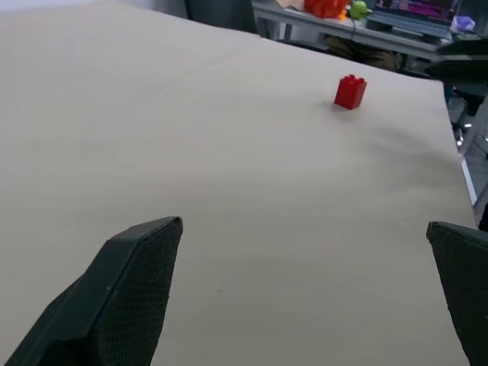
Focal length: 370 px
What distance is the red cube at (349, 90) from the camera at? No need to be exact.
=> Approx. 21 inches.
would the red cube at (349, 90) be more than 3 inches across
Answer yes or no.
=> No.
